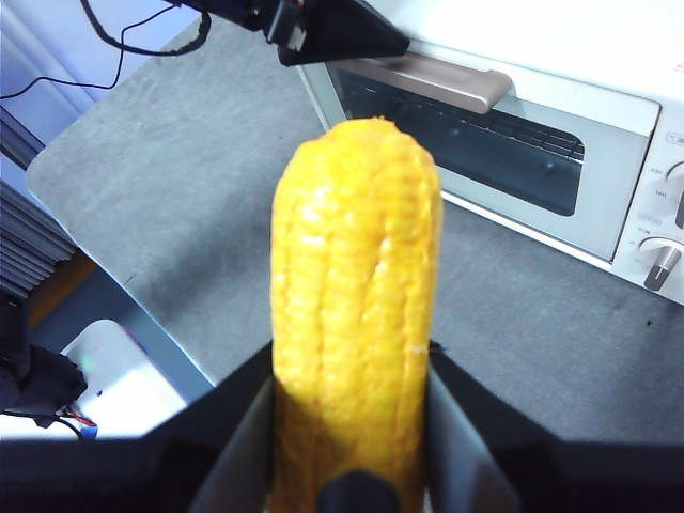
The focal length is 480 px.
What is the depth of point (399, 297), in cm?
9.6
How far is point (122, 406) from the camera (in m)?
0.46
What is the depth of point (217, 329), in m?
0.47
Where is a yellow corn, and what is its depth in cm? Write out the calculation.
Position in the image: (355, 310)
Endpoints: (353, 469), (357, 120)
Apparent size = √((357 − 353)² + (469 − 120)²) = 349 px
Real size ≈ 7.3 cm
Depth = focal length × real size ÷ apparent size = 480 × 7.3 ÷ 349 = 10.0 cm
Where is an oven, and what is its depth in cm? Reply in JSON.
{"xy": [513, 119], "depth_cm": 32.0}
